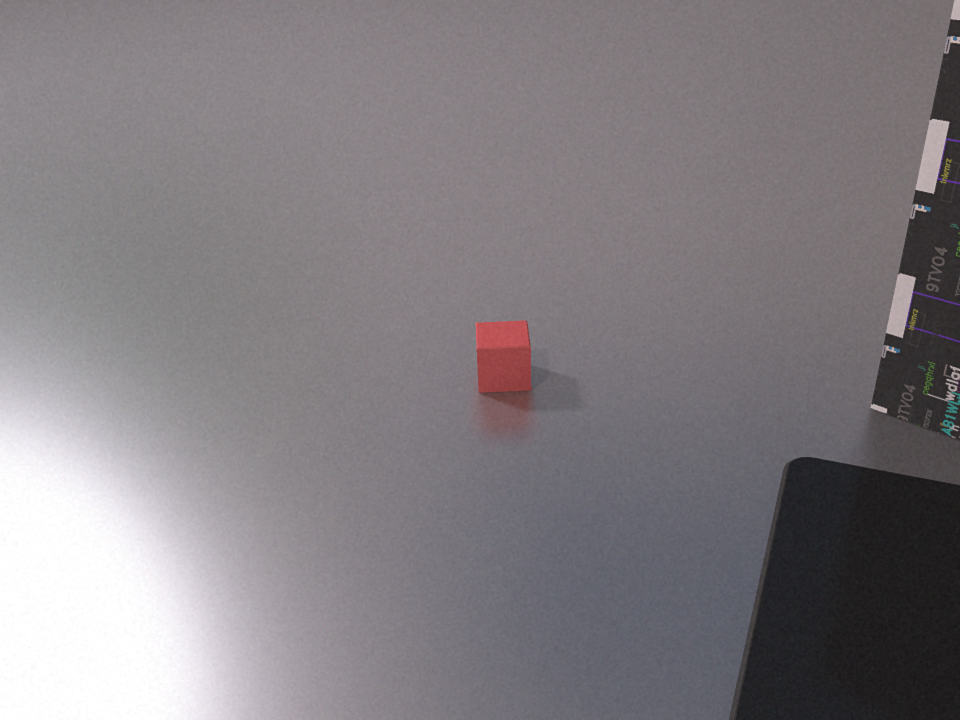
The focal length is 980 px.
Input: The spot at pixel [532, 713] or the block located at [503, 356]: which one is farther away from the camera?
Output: The block located at [503, 356]
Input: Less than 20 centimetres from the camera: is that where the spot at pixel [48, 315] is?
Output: No
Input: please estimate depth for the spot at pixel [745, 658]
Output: 30.5 centimetres
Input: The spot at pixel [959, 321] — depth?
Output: 38.7 centimetres
